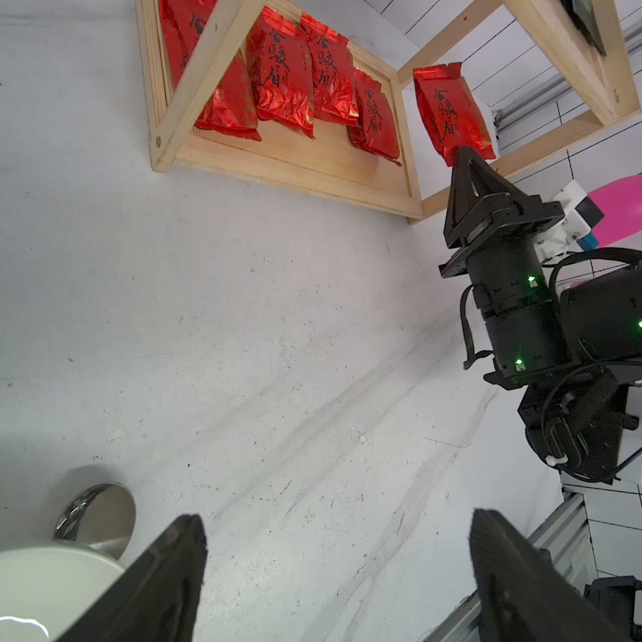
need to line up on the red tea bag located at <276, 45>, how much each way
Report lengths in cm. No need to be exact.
Left: 4 centimeters; up: 14 centimeters

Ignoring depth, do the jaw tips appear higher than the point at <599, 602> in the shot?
Yes

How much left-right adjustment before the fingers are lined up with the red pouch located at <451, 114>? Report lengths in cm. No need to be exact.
Right: 11 centimeters

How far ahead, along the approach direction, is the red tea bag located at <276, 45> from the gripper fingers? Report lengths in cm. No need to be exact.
29 centimeters

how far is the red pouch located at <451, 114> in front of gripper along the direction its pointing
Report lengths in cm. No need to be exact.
32 centimeters

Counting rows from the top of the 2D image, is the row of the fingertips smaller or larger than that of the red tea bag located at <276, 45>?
Larger

